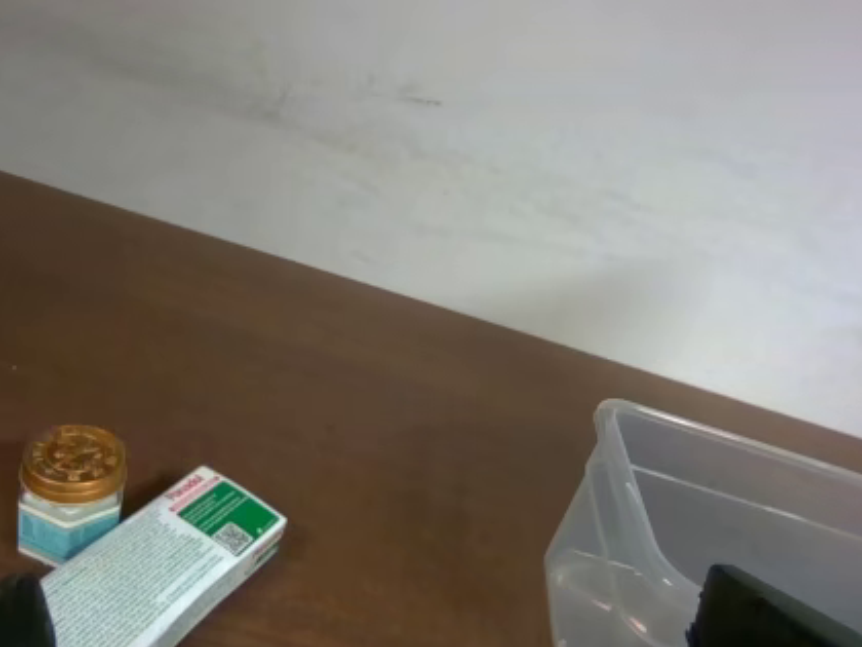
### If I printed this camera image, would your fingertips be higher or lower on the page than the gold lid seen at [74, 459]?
The fingertips are lower in the camera image.

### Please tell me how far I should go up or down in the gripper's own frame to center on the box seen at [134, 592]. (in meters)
Shift 0.112 m down.

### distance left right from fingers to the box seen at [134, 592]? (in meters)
Around 0.091 m to the left.

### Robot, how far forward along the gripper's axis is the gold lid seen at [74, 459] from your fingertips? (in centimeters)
The gold lid seen at [74, 459]: 15.3 cm.

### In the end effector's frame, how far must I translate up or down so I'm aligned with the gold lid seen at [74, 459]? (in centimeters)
You'd move 7.7 cm down.

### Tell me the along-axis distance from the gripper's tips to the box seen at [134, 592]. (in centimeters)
I'd say 11.5 cm.

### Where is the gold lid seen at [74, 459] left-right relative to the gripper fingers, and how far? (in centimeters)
Roughly 12.2 cm to the left.

